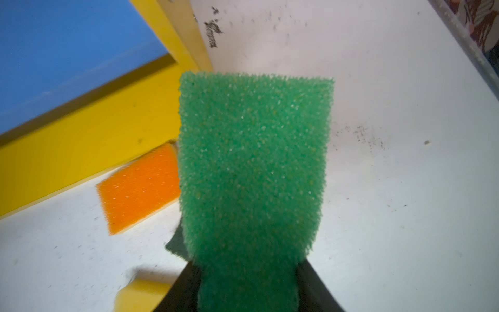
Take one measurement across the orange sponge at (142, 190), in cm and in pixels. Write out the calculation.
Real size ≈ 7.0 cm
Edge pixels: (127, 166), (155, 212)
Size in pixels = sqrt((155 - 127)^2 + (212 - 166)^2) = 54 px
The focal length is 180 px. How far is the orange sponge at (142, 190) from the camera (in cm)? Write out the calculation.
Depth = focal length * real size / size in pixels = 180 * 7.0 / 54 = 23.3 cm
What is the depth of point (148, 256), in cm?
23.4
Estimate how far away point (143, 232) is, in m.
0.24
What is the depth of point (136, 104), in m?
0.26
